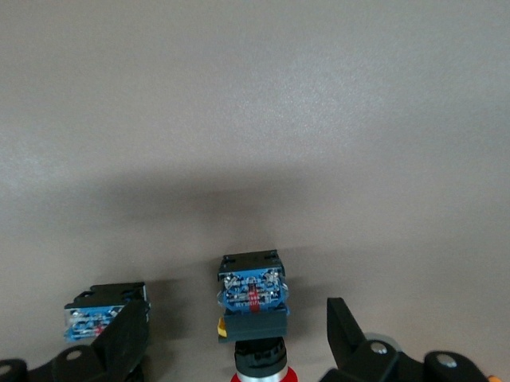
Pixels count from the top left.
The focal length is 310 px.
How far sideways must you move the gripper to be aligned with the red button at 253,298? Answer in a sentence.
It's 0.9 centimeters to the right.

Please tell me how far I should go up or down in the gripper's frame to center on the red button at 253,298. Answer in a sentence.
Jog 0.5 centimeters up.

